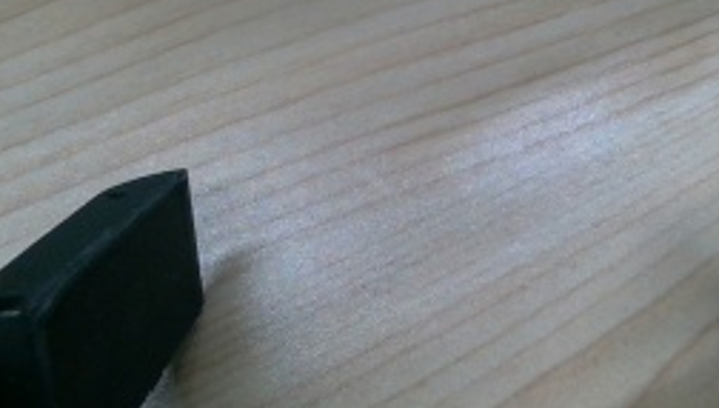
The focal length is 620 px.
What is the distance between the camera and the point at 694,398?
92 millimetres

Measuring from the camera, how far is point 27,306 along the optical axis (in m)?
0.06

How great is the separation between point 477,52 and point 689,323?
62 mm

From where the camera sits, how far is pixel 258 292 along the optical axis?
10.4cm

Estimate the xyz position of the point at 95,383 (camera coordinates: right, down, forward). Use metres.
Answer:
(-0.028, 0.019, 0.069)

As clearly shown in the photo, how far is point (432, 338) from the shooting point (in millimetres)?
99

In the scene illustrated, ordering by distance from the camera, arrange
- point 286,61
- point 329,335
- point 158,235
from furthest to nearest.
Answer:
point 286,61
point 329,335
point 158,235

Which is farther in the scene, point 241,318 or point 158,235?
point 241,318

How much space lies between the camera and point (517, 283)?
0.333 feet

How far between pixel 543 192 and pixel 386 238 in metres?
0.03

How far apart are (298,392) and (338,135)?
45 millimetres

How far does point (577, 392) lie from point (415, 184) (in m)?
0.04

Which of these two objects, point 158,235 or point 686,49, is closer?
point 158,235

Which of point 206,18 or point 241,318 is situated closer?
point 241,318

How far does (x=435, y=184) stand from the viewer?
0.11 metres

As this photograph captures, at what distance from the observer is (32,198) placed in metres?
0.11

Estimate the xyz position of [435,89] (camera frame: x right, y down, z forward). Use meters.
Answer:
(0.015, -0.022, 0.118)

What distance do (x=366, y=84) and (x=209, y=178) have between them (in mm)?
34

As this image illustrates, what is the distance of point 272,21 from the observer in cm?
12.7

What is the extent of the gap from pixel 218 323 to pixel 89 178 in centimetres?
3.7

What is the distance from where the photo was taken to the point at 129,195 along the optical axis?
0.269 feet

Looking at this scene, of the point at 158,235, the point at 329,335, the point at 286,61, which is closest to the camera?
the point at 158,235

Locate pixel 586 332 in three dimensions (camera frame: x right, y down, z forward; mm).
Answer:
(36, 20, 98)
